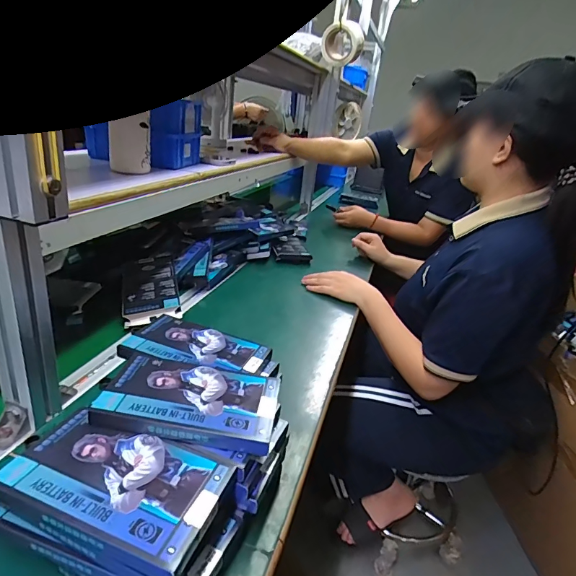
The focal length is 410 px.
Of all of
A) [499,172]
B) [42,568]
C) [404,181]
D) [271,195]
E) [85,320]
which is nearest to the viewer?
[42,568]

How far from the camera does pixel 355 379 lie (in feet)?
3.29

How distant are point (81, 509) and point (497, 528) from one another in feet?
4.14

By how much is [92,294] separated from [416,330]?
61.7cm

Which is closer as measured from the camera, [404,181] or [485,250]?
[485,250]

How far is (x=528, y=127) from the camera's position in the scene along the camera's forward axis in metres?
0.68

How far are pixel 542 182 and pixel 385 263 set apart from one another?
0.46m

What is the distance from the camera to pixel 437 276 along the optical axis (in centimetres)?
79.1

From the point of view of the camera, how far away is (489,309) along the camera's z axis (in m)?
0.70

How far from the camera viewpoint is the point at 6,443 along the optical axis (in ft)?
1.44

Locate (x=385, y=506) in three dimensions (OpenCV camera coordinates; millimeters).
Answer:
(255, 569, 1056)

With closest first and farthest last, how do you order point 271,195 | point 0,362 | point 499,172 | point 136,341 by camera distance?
point 0,362
point 136,341
point 499,172
point 271,195

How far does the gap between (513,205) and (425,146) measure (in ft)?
2.51

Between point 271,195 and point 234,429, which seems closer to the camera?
point 234,429

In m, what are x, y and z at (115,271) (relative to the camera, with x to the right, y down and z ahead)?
(-0.327, -0.032, 0.771)

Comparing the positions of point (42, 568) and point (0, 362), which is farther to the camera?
point (0, 362)

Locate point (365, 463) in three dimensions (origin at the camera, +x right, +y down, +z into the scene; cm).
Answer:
(19.4, 43.7, 101.1)

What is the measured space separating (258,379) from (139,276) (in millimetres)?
418

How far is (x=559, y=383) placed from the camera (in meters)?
0.97

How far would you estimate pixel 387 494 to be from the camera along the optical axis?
3.495 feet

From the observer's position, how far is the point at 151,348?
0.49 meters

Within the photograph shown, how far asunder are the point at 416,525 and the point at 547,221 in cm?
90.1

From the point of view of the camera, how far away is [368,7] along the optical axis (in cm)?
151.3
